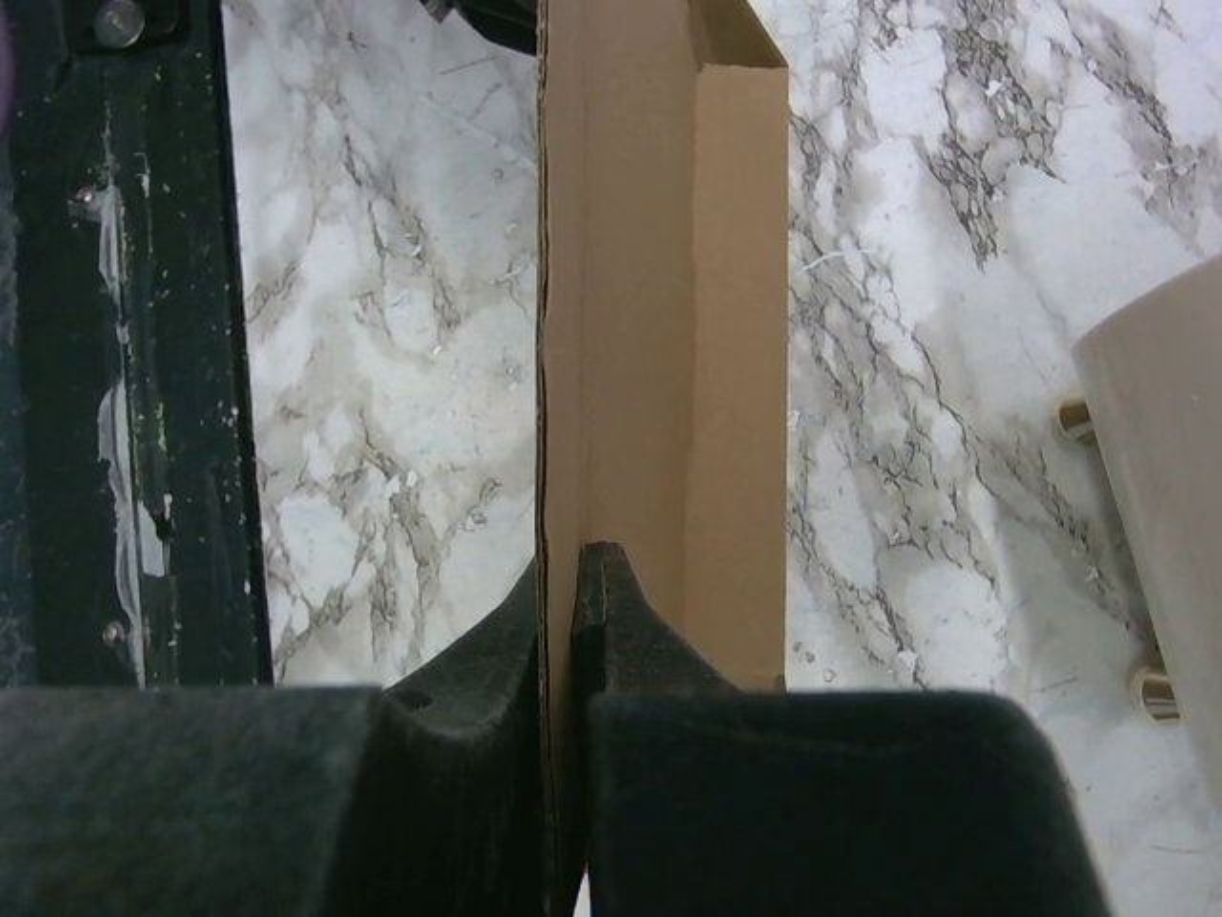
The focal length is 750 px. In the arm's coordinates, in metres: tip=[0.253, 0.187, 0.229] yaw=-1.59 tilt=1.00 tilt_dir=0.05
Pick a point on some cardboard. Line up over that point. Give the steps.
Cardboard: at (711, 386)
Going straight down, the gripper lands at: (643, 551)
Gap right in the picture: about 0.029 m
Gap up in the picture: about 0.049 m
Picture right, in the arm's axes = (cos(yaw), sin(yaw)) = (cos(-1.59), sin(-1.59)) = (-0.019, -1.000)
Picture up, in the arm's axes = (-sin(yaw), cos(yaw)) = (1.000, -0.019)
Move = gap right * picture right + gap up * picture up = 0.029 * (-0.019, -1.000) + 0.049 * (1.000, -0.019) = (0.048, -0.030) m
Target = tip + move = (0.253, 0.187) + (0.048, -0.030) = (0.301, 0.157) m
Length of the move = sqrt(0.048^2 + (-0.030)^2) = 0.057 m
Lined up already (within 0.02 m)? 0.057 >= 0.02, so no
